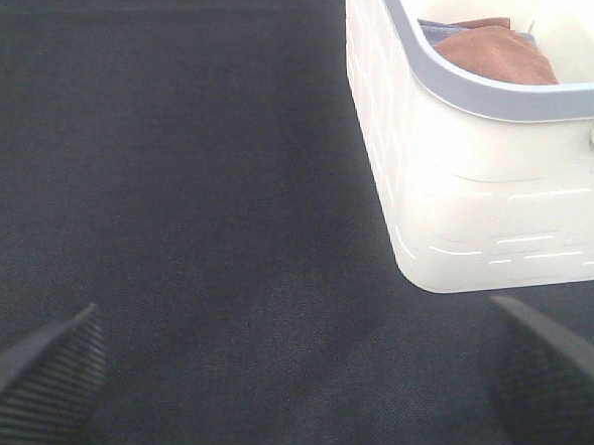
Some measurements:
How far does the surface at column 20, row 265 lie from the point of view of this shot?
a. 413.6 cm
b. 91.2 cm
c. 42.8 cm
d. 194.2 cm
c
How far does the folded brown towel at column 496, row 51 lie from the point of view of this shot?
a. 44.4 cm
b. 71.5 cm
a
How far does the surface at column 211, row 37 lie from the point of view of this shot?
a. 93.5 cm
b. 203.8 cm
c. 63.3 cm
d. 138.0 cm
c
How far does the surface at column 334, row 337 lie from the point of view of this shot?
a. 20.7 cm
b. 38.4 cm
b
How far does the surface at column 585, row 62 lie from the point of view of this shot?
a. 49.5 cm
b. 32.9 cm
a
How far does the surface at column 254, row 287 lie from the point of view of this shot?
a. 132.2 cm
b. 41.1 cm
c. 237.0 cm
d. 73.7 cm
b
